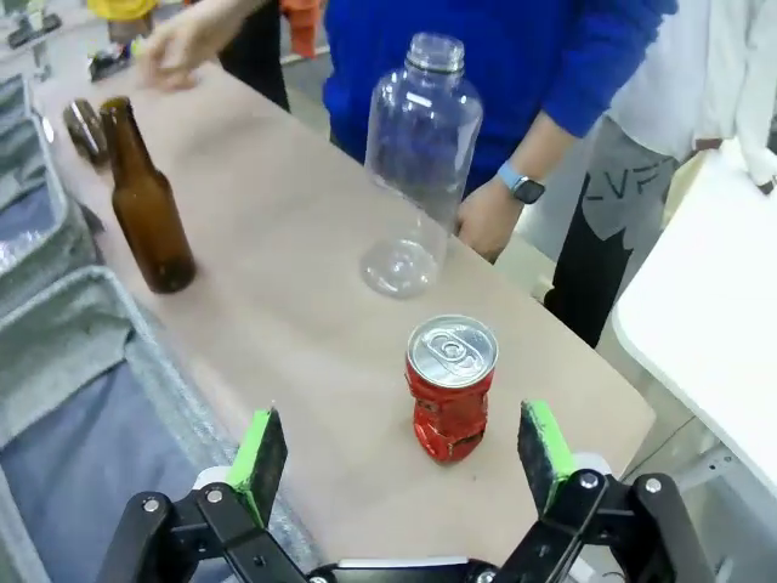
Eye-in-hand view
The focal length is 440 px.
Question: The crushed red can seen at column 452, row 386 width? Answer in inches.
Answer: 1.8 in.

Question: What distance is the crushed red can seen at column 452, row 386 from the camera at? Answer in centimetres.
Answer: 22.8 cm.

